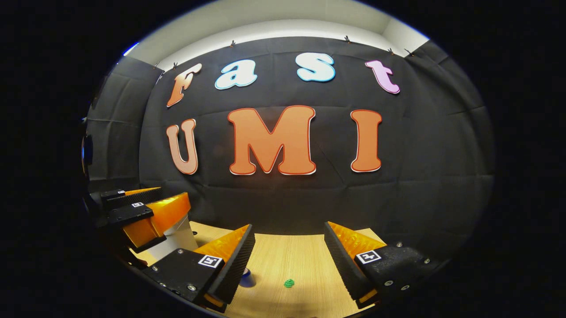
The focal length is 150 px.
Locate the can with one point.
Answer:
(246, 278)

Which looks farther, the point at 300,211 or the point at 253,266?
the point at 300,211

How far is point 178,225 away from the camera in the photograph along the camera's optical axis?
0.316 m

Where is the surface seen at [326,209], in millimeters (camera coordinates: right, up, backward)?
(192, -239, -590)

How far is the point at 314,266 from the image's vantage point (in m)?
0.390

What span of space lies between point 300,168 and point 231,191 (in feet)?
1.103

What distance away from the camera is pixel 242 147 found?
23.06 inches

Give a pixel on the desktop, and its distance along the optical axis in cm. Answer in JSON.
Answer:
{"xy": [300, 260], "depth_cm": 43.2}

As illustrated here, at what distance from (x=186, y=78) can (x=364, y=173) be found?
3.919 feet

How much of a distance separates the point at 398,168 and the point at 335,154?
364 millimetres

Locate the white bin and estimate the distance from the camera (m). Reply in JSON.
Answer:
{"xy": [177, 238], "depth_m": 0.283}

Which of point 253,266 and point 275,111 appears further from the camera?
point 275,111

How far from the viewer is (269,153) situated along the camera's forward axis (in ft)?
1.883

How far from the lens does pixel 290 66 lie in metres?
0.559

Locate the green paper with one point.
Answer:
(288, 283)

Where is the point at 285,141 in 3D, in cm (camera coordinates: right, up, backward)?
(0.9, 9.8, -56.5)

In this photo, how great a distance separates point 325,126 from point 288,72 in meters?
0.364

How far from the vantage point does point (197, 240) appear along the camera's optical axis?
51.0cm

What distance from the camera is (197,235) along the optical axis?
0.555m

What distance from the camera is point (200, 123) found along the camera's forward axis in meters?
0.603

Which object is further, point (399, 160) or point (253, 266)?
point (399, 160)
